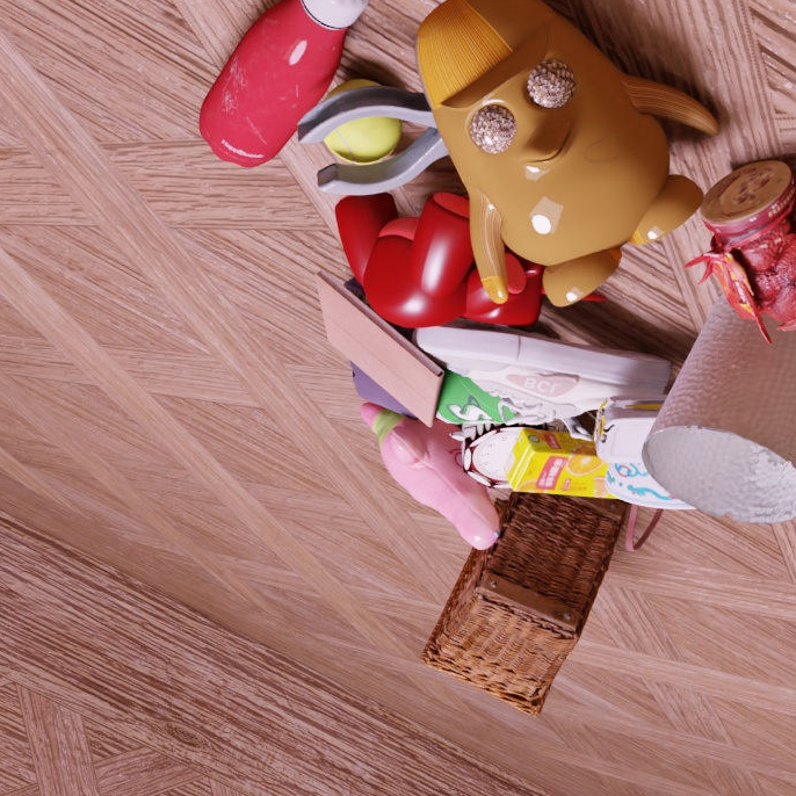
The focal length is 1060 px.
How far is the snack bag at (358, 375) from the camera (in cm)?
113.7
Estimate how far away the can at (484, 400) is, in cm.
107.1
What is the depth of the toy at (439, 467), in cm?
123.6
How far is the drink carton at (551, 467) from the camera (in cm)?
112.3
